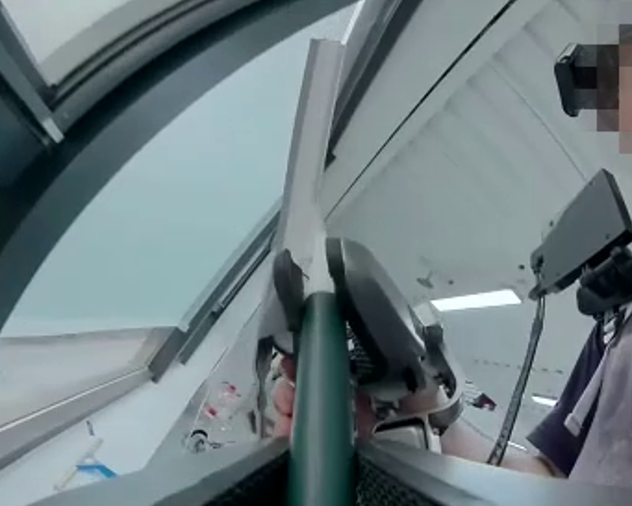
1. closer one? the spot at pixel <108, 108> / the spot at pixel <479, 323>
the spot at pixel <108, 108>
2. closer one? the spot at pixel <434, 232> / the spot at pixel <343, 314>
the spot at pixel <343, 314>
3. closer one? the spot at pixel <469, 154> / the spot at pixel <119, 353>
the spot at pixel <119, 353>
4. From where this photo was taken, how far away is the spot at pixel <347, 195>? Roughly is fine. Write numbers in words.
two hundred eighty-two centimetres
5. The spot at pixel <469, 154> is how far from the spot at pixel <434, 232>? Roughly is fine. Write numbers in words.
one hundred three centimetres
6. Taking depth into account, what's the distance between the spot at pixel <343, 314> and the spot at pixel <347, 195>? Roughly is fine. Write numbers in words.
two hundred seventy-eight centimetres
